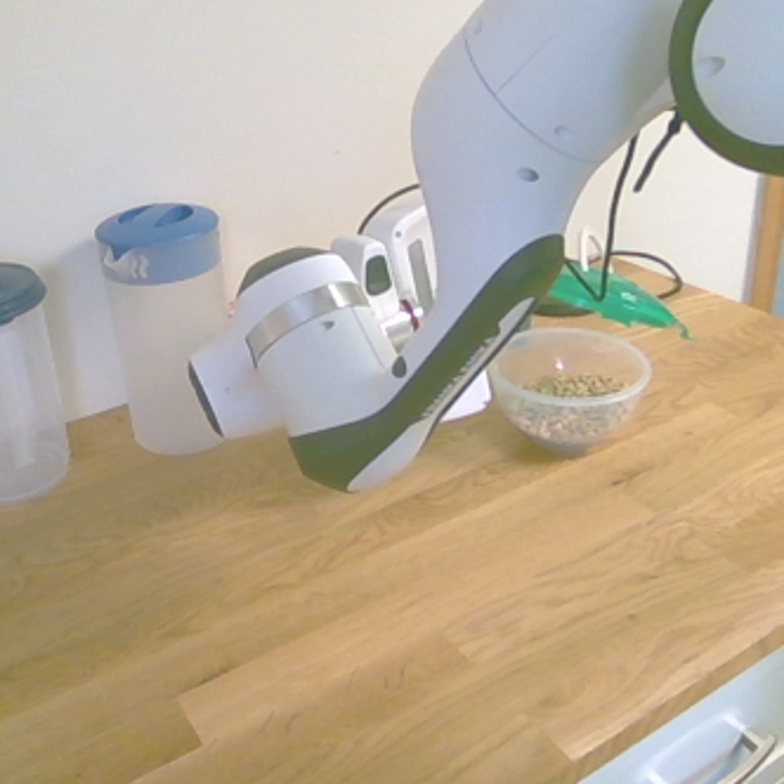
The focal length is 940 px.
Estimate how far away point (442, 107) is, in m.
0.506
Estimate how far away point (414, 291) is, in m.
0.803
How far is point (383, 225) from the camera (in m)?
0.787
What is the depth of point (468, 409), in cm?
84.7
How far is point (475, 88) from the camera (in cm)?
48.0
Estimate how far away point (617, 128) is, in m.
0.473
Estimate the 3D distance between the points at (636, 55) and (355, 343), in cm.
28.2
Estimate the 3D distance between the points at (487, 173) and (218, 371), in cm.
29.4
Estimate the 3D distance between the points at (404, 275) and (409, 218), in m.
0.048
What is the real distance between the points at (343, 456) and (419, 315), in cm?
21.6
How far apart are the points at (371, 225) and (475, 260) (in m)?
0.281
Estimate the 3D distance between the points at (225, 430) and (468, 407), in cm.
23.8
